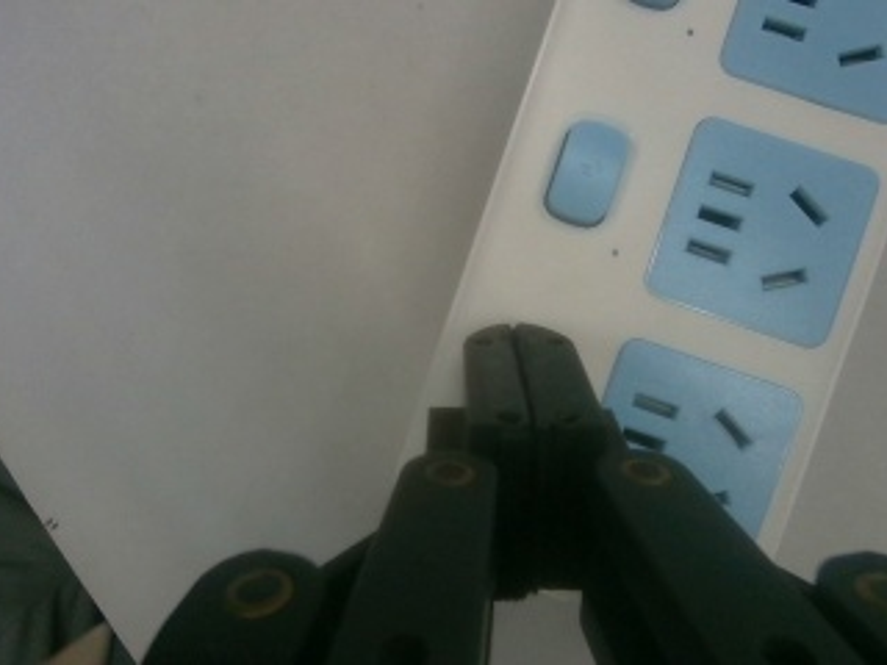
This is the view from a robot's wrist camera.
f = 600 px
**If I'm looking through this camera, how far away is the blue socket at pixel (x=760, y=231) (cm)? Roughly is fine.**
11 cm

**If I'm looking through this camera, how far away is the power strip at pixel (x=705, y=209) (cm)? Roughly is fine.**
11 cm

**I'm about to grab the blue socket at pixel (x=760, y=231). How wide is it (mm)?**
34 mm

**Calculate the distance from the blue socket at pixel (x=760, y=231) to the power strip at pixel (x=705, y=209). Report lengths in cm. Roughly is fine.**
1 cm

